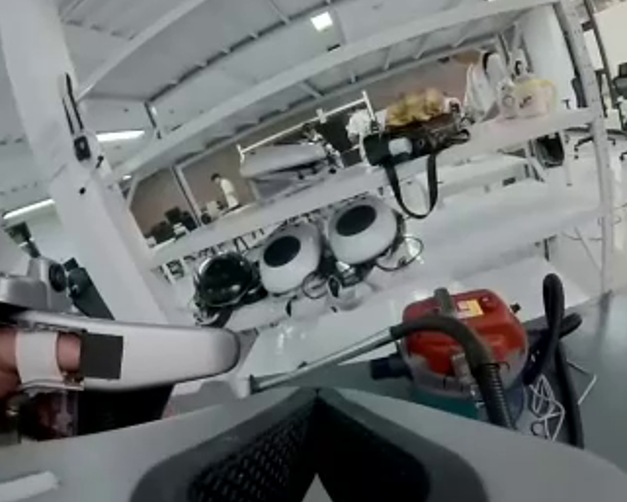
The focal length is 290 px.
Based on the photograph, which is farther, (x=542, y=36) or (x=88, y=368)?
(x=542, y=36)

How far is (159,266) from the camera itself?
1.32m

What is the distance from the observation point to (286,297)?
1.23 metres

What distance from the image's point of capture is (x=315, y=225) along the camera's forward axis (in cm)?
144.0

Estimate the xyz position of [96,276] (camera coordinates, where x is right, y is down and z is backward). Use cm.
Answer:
(-104.4, 12.9, -123.9)

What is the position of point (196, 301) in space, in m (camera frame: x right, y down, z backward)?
(-0.608, 0.266, -1.467)

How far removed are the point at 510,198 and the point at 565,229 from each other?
381 millimetres

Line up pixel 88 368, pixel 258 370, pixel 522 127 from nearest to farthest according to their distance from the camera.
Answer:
pixel 88 368
pixel 522 127
pixel 258 370

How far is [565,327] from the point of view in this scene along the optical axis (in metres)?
0.63

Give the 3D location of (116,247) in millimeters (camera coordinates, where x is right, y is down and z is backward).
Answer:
(-916, -12, -1226)

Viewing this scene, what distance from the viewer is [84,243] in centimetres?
117.8

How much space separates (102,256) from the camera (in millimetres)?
1203

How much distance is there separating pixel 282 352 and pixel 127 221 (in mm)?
1148

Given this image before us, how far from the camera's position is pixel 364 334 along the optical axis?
1616mm

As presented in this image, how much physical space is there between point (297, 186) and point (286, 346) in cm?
103.8

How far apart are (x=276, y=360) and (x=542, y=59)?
19.412ft

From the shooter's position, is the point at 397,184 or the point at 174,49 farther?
the point at 174,49

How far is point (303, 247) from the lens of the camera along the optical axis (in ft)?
4.15

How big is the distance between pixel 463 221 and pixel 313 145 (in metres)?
0.78

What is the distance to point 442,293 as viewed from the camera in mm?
664

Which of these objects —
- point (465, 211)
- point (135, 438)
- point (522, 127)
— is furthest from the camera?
point (465, 211)

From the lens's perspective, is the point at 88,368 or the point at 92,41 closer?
the point at 88,368

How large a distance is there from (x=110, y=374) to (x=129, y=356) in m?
0.01
